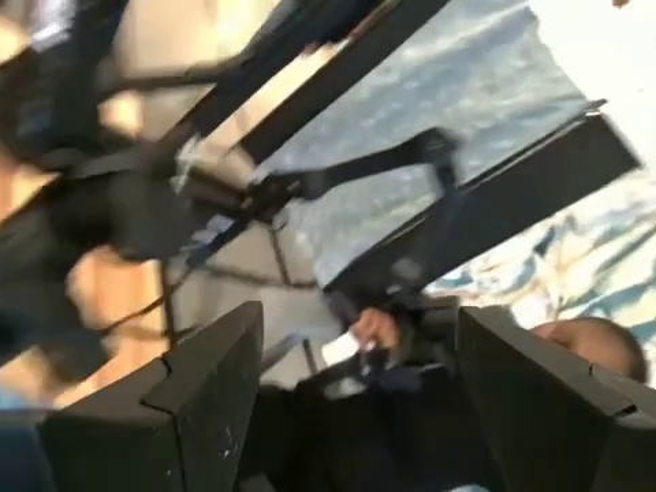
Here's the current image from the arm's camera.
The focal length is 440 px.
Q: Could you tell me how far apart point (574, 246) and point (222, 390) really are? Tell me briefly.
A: That's roughly 2.36m.
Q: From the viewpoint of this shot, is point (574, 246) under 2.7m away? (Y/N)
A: Y
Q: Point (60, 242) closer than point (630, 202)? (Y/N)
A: Y
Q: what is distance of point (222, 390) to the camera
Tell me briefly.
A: 0.07m.
